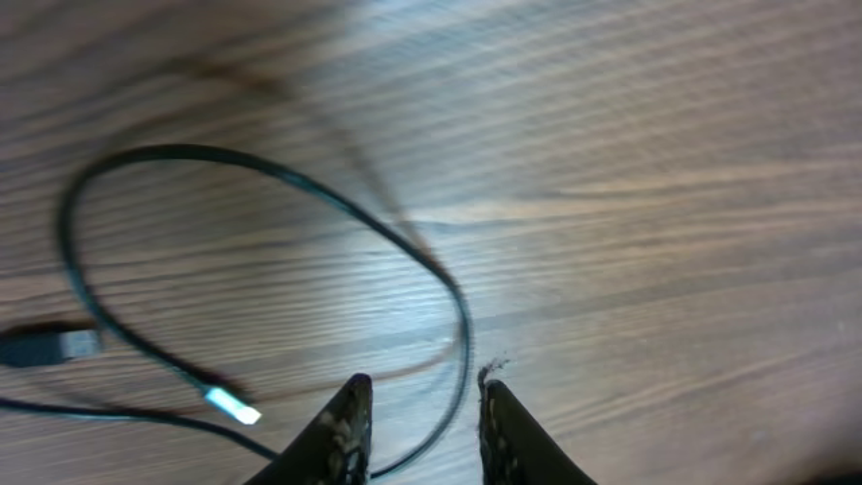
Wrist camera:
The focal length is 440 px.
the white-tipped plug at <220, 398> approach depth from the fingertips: 10.0 centimeters
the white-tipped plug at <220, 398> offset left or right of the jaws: 11.2 centimeters left
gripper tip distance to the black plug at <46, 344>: 19.7 centimeters
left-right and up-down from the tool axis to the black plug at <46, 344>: 17.1 centimeters left and 5.3 centimeters down
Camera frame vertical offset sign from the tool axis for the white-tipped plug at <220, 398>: down
